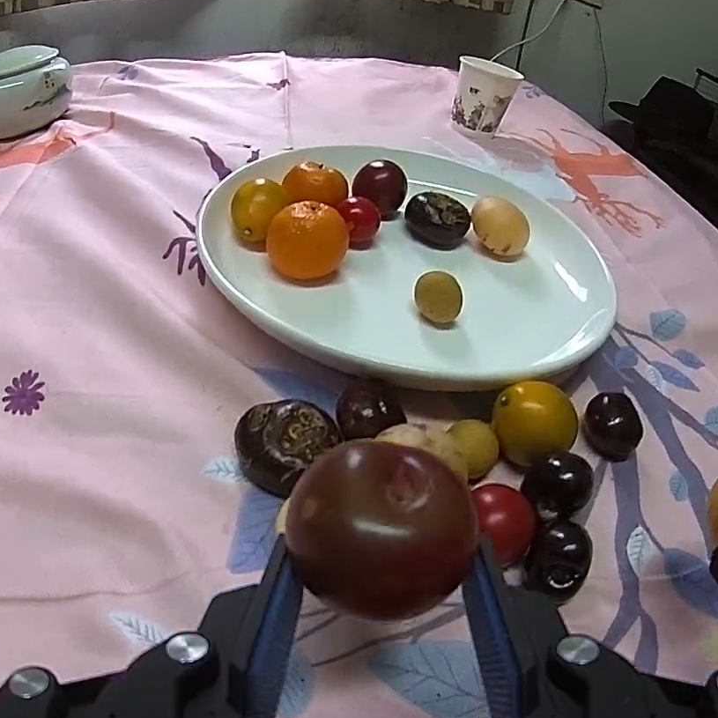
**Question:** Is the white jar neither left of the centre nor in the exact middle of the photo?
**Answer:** no

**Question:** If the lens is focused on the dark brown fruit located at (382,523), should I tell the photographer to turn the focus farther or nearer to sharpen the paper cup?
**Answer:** farther

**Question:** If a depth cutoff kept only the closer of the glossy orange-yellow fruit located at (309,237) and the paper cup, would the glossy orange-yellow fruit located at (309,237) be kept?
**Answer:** yes

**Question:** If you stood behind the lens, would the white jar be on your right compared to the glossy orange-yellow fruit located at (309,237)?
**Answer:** no

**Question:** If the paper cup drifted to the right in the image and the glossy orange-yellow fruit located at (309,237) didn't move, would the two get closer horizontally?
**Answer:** no

